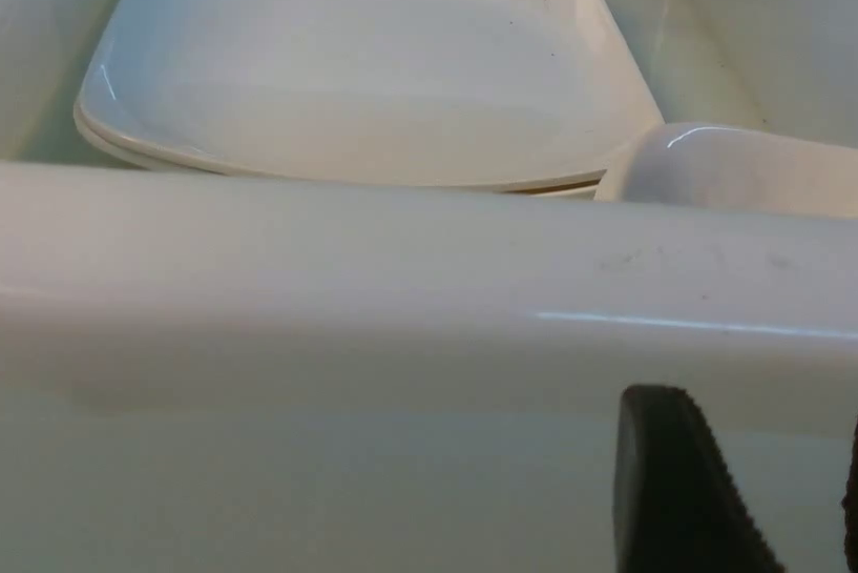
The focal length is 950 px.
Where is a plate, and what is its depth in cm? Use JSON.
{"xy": [311, 56], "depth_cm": 42.3}
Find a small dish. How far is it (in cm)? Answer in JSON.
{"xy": [707, 166], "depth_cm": 31.2}
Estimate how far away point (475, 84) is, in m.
0.421
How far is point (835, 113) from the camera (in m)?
0.392
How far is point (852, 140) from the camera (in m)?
0.380
